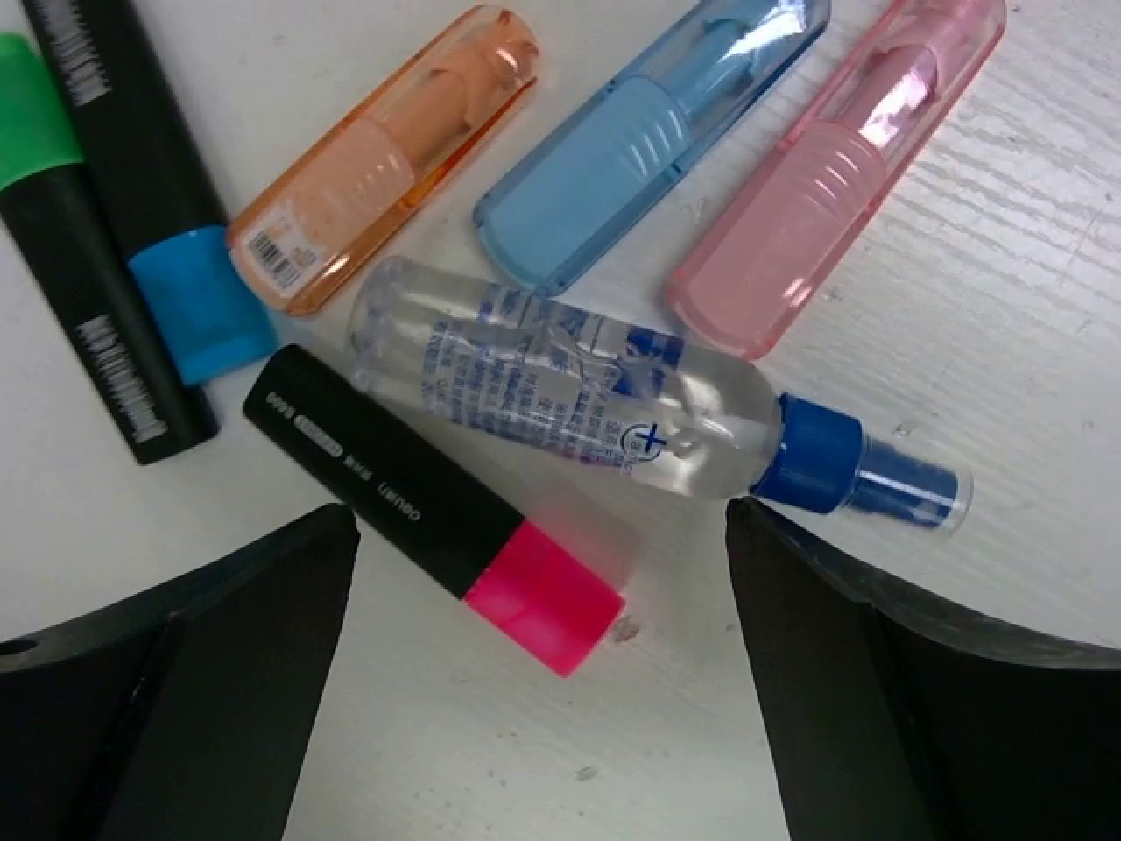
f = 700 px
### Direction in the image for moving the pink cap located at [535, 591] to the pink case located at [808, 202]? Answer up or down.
up

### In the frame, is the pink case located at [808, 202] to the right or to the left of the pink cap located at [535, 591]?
right

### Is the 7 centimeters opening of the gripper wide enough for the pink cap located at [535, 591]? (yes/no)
yes

